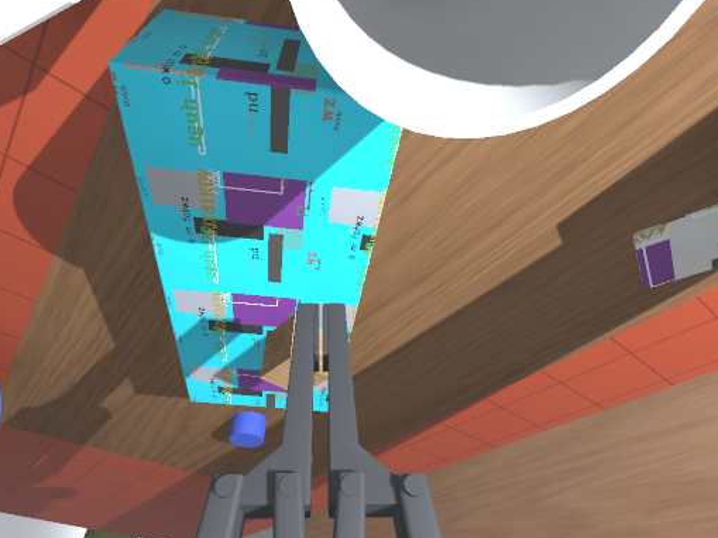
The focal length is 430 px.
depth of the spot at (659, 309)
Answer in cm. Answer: 29.9 cm
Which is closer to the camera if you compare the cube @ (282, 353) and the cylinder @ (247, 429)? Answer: the cube
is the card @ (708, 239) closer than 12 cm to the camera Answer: nope
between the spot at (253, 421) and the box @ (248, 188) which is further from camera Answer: the spot at (253, 421)
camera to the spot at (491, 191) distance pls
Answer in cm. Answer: 22.4 cm
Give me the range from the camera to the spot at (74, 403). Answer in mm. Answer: 387 mm
